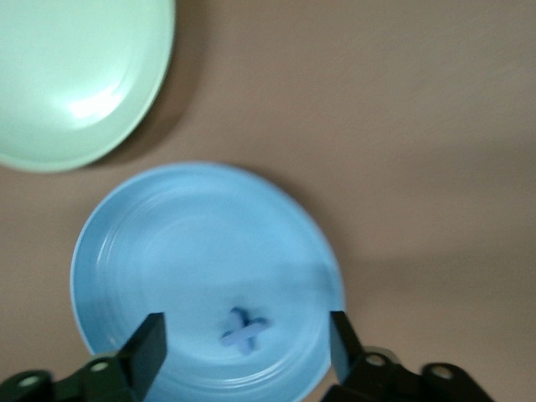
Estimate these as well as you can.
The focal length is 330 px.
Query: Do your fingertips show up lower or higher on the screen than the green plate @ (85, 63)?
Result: Lower
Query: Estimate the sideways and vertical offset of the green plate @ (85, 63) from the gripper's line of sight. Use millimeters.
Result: Left: 122 millimeters; up: 151 millimeters
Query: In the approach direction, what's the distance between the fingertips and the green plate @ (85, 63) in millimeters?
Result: Around 87 millimeters
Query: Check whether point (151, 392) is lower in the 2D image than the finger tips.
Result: Yes
